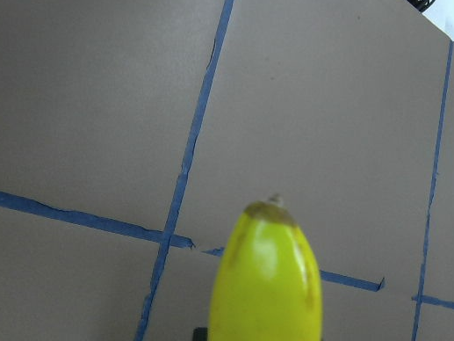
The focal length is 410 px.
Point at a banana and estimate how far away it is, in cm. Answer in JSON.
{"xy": [267, 286], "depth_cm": 13.8}
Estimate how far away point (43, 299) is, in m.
0.300
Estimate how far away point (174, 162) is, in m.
0.367
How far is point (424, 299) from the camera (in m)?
0.562
